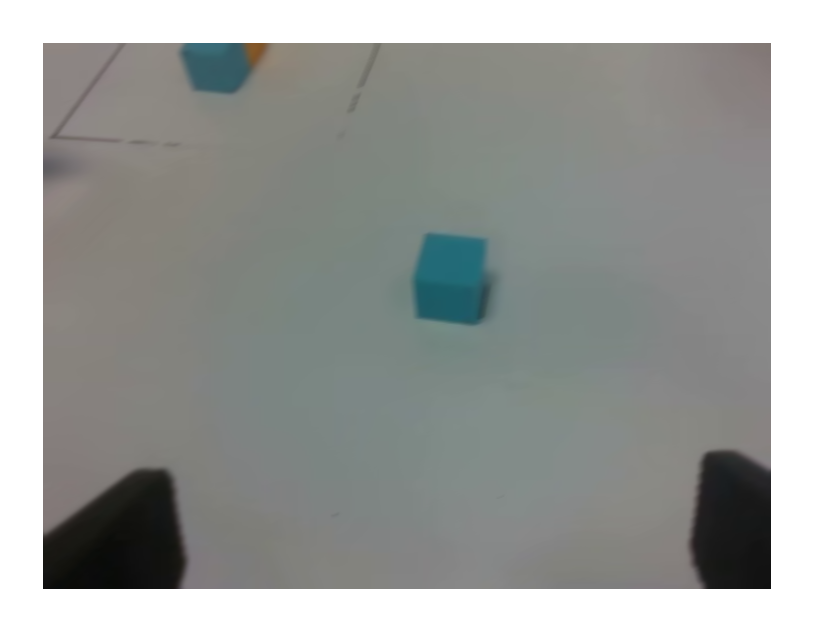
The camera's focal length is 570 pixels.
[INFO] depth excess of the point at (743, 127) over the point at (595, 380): 0.129 m
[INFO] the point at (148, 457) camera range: 0.309 m
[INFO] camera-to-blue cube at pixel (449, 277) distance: 0.332 m
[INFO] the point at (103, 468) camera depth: 0.306 m
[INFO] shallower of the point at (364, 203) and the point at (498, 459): The point at (498, 459)
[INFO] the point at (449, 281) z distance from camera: 0.331 m
